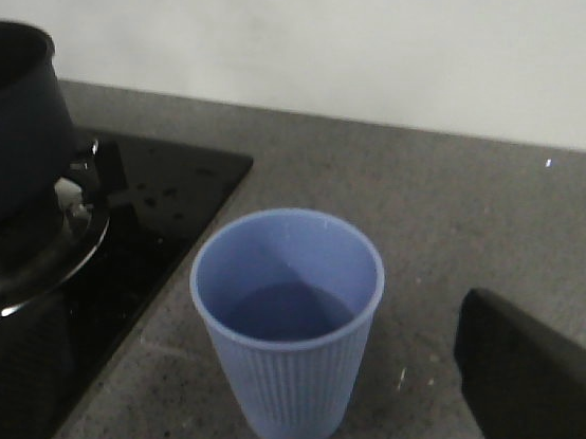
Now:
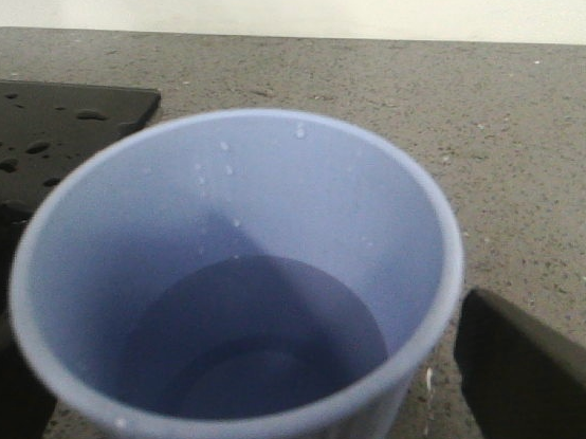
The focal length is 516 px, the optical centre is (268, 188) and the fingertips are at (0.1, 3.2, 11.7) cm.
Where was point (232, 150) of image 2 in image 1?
[288, 234]
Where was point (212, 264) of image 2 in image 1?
[275, 283]
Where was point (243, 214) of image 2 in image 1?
[293, 260]
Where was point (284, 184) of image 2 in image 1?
[315, 251]
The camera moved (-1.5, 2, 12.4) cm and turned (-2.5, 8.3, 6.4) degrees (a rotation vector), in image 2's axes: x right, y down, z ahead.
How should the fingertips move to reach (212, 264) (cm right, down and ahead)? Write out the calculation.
In image 1: (275, 283)
Lens distortion: small
Without the rotation = (275, 283) rotated by (2.5, -8.3, -6.4) degrees = (210, 263)
Shift in x = 210 - 212 = -2 px, too small to triangulate
Depth ~ 14.8 cm
Right of the camera = (x - centre x) * depth / focal length = (212 - 268) * 14.8 / 516 = -1.6 cm
Down from the camera = (y - centre y) * depth / focal length = (264 - 188) * 14.8 / 516 = 2.2 cm
From the fingertips = (right, down, depth) - fingertips = (-1.6, 2.2, 14.8) - (0.1, 3.2, 11.7) = (-1.7, -1.0, 3.1) cm
Would the fingertips close on that exact spot? no
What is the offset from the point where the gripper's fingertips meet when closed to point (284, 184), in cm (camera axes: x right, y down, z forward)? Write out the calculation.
In image 1: (315, 251)
Lens distortion: small
Without the rotation = (315, 251) rotated by (2.5, -8.3, -6.4) degrees = (246, 227)
Shift in y = 227 - 184 = 43 px
Pixels from centre = 227 - 188 = 39 px
Depth = (focal length * move down - pixels from centre * move ahead) / shift = (516 * 2 - 39 * 12.4) / 43 = (1032 - 483.6) / 43 = 548.4 / 43 = 12.8 cm
Right of the camera = (x - centre x) * depth / focal length = (284 - 268) * 12.8 / 516 = 0.4 cm
Down from the camera = (y - centre y) * depth / focal length = (184 - 188) * 12.8 / 516 = -0.1 cm
From the fingertips = (right, down, depth) - fingertips = (0.4, -0.1, 12.8) - (0.1, 3.2, 11.7) = (0.3, -3.3, 1.1) cm
Would the fingertips close on that exact spot? no
